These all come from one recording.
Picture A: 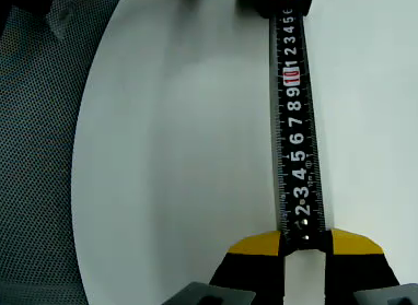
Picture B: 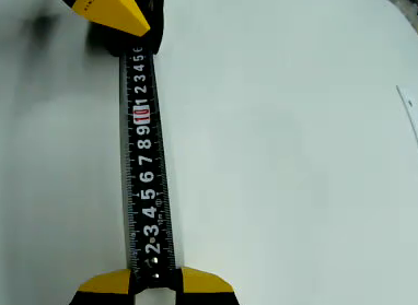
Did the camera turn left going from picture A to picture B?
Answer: no
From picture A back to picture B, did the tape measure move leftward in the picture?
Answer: yes
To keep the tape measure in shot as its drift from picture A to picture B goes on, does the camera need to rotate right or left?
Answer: left
